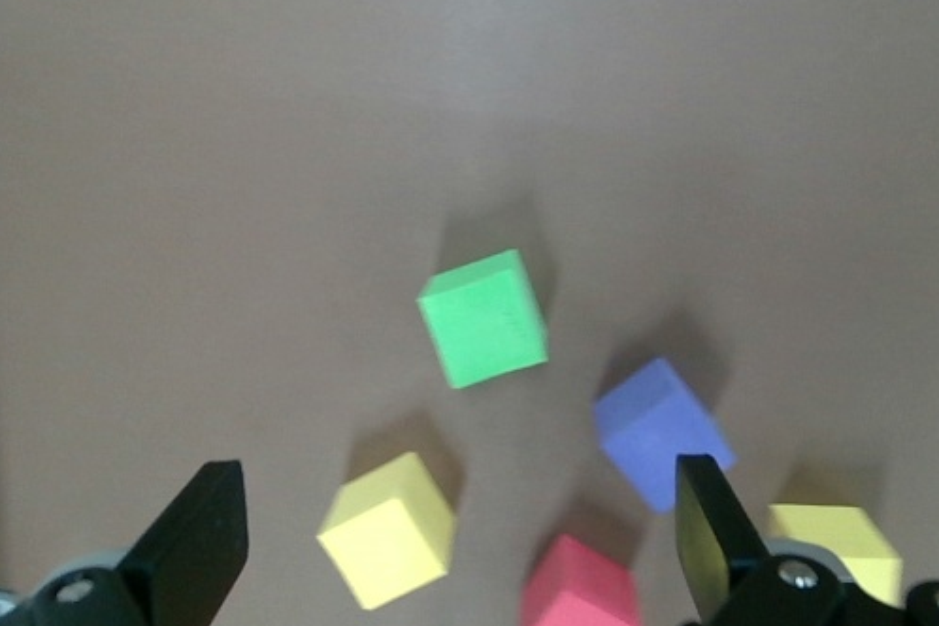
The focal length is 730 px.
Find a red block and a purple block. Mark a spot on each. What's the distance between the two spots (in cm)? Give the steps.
Red block: pixel (577, 598), depth ≈ 46.5 cm
Purple block: pixel (653, 419), depth ≈ 44.5 cm
Offset in the image plane ≈ 12.9 cm
Depth offset = 46.5 - 44.5 = 2.0 cm
Straight-line distance = √(offset in the image plane² + depth offset²) = √(12.9² + 2.0²) = 13.1 cm
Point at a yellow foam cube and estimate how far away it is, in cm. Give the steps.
Pixel: (385, 532)
Edge pixels: (332, 560), (447, 503)
Span in the image = √((447 - 332)² + (560 - 503)²) = 128 px
Actual span ≈ 8.6 cm
Distance = focal length · actual span / span in the image = 730 · 8.6 / 128 = 49.0 cm
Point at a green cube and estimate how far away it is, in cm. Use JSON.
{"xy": [481, 313], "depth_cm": 43.9}
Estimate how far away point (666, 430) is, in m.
0.45
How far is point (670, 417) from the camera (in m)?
0.45
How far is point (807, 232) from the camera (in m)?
0.48
